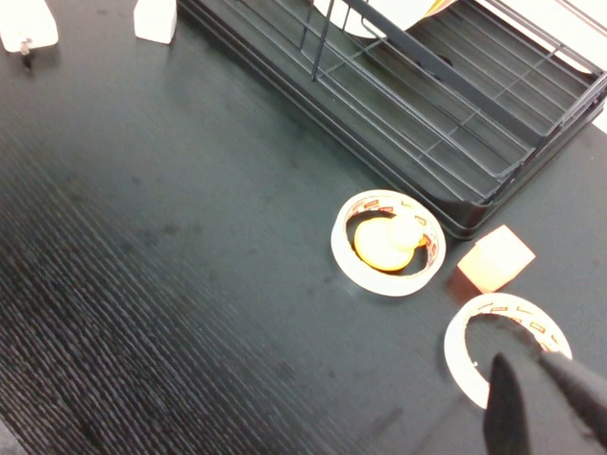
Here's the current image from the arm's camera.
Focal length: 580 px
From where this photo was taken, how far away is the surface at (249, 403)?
about 15.9 inches
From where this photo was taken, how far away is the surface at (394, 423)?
about 16.4 inches
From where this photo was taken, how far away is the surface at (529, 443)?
about 3.3 inches
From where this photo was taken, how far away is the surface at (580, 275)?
about 20.9 inches
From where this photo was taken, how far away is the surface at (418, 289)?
about 18.7 inches
